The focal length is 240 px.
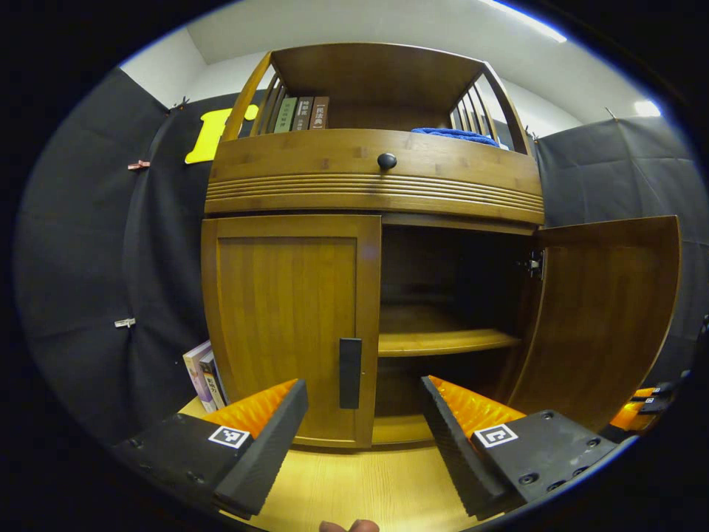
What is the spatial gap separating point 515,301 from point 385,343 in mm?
253

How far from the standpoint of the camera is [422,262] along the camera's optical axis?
746 mm

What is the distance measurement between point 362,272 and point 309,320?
0.360 ft

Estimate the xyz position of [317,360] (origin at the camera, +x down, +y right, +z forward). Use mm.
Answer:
(164, -58, 334)

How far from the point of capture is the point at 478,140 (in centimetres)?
36.6

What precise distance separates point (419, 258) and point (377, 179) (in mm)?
481

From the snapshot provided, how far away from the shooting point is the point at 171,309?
71.5cm

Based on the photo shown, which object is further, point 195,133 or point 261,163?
point 195,133

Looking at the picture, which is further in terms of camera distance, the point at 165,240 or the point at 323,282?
the point at 165,240

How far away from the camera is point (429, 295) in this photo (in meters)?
0.745

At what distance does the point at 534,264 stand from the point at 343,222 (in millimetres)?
309

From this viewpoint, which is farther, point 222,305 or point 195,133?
point 195,133

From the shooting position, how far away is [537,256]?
0.296 metres

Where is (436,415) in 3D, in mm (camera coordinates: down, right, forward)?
(90, 43, 96)

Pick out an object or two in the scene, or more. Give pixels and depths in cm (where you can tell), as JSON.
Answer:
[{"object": "pale wooden table", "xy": [364, 488]}, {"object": "drawer knob", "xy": [387, 160], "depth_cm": 29.5}, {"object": "shoe cabinet", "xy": [372, 185], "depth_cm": 31.4}, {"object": "blue cloth", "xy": [457, 135]}, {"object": "shelf", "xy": [445, 340], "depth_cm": 36.5}]

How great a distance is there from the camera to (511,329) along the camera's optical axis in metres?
0.355

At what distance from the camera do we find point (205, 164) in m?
0.692

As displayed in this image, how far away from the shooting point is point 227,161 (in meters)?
0.311
